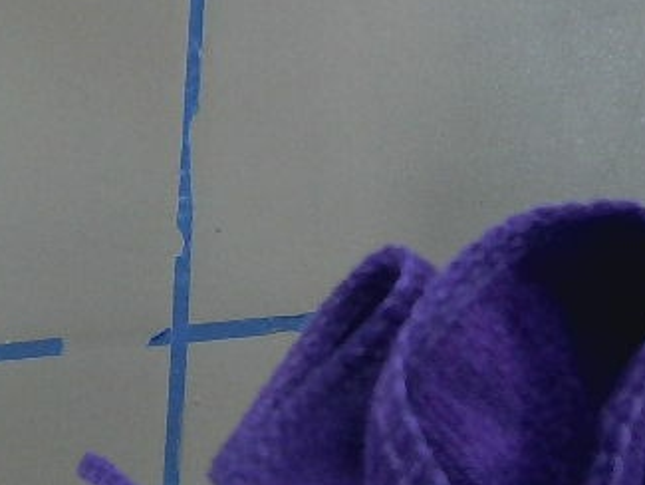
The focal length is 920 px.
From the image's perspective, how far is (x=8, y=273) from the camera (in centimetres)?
56.7

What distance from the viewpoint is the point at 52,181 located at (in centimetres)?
57.6

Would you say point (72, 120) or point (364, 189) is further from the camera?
point (72, 120)

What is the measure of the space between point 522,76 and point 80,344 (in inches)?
11.39

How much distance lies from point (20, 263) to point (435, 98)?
265 mm

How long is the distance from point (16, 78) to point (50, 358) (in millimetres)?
188

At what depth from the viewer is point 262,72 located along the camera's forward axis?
547 mm

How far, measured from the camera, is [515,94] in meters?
0.49

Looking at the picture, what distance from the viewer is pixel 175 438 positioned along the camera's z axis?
0.50 meters

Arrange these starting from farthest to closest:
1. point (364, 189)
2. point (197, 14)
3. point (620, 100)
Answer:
point (197, 14), point (364, 189), point (620, 100)

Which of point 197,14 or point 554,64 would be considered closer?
point 554,64

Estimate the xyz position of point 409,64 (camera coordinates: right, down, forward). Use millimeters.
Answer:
(49, -101, 515)

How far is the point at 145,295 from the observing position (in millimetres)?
532

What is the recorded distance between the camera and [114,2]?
0.60 meters

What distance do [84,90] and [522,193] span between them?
0.29m

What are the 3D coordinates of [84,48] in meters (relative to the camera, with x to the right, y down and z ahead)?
(-0.150, -0.123, 0.598)

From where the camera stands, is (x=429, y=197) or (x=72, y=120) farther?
(x=72, y=120)

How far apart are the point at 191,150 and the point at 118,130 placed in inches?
2.10

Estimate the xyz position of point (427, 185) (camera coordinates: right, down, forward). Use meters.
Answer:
(0.057, -0.031, 0.491)

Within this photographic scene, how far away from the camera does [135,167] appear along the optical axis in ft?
1.83

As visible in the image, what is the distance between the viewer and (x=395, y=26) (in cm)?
52.5

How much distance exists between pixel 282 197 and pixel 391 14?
12.4 cm

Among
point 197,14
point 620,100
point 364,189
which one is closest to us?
point 620,100
